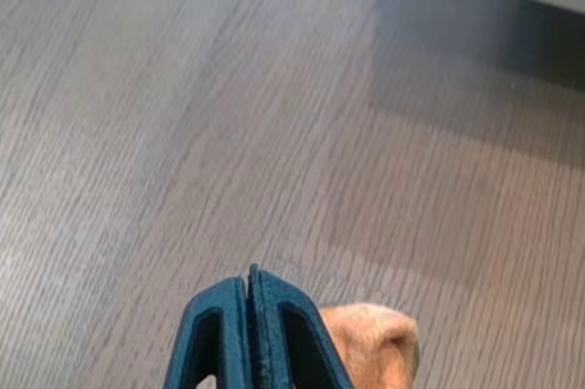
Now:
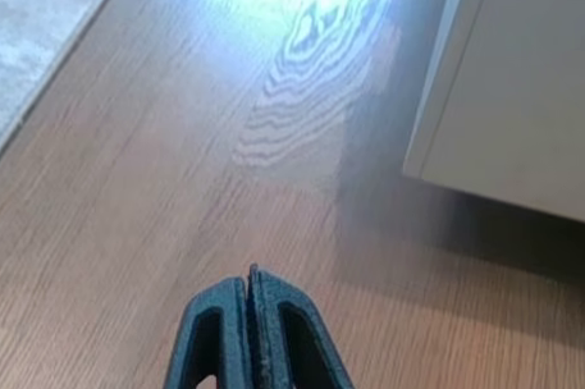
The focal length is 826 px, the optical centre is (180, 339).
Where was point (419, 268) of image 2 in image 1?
[469, 90]
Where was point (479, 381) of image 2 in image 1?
[530, 228]
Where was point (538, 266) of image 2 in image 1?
out of view
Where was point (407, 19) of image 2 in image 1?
out of view
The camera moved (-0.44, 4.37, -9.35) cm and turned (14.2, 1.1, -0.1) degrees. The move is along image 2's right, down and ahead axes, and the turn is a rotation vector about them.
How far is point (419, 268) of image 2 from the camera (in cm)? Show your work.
Match in image 1: (469, 90)
Lens distortion: small
With the camera's turn undone = (469, 90) rotated by (-14.2, -1.1, 0.1) degrees = (440, 303)
Parallax in y = 303 - 268 = 35 px
Pixels from centre = 303 - 339 = -36 px
Depth = (focal length * move down - pixels from centre * move ahead) / parallax = (826 * 4.37 - (-36) * (-9.35)) / 35 = (3609.62 - 336.6) / 35 = 3273.02 / 35 = 93.5 cm
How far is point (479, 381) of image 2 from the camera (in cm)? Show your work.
Match in image 1: (530, 228)
Lens distortion: small
With the camera's turn undone = (530, 228) rotated by (-14.2, -1.1, 0.1) degrees = (511, 434)
Parallax in y = 434 - 381 = 53 px
Pixels from centre = 434 - 339 = 95 px
Depth = (focal length * move down - pixels from centre * move ahead) / parallax = (826 * 4.37 - 95 * (-9.35)) / 53 = (3609.62 - (-888.25)) / 53 = 4497.87 / 53 = 84.9 cm
